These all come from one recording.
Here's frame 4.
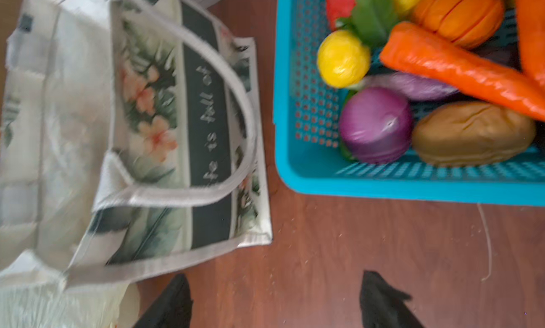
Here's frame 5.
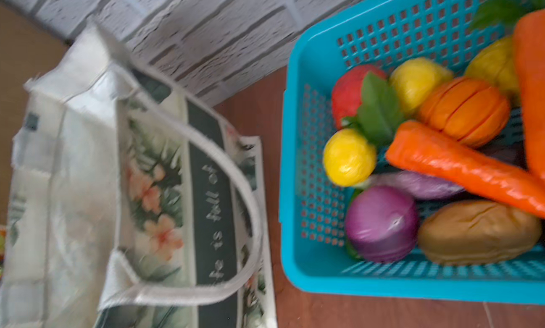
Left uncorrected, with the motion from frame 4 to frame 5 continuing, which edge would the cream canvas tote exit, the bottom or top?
bottom

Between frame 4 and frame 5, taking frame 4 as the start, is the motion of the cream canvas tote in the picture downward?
yes

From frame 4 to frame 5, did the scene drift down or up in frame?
down

